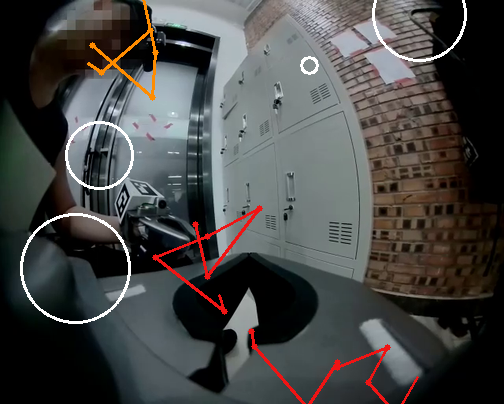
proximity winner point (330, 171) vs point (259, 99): Point (330, 171)
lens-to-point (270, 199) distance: 517 mm
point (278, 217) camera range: 479 mm
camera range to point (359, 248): 240 mm
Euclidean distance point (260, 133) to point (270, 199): 334 mm
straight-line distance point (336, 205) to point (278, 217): 231 mm
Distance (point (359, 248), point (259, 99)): 770 mm
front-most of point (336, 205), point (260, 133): Point (336, 205)
